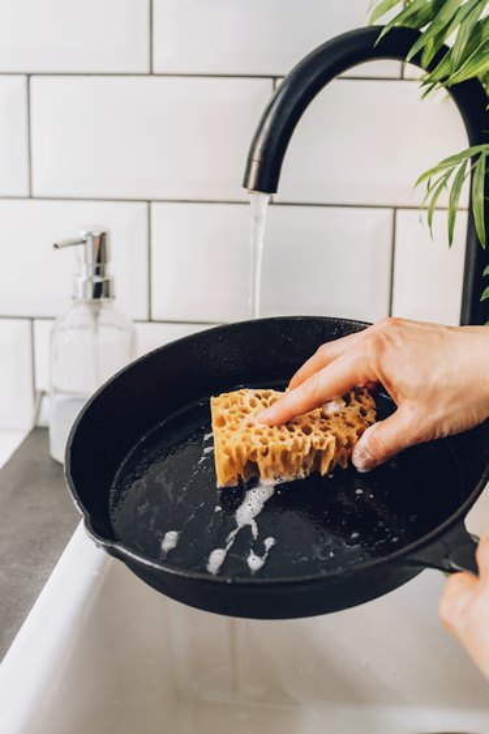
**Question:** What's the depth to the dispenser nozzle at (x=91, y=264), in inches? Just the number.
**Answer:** 38.8

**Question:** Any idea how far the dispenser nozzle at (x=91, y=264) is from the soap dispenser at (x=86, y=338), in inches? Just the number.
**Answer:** 3.0

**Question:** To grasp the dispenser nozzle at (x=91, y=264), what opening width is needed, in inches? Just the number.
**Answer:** 1.6

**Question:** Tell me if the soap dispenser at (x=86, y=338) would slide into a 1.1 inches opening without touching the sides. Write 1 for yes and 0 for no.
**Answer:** 0

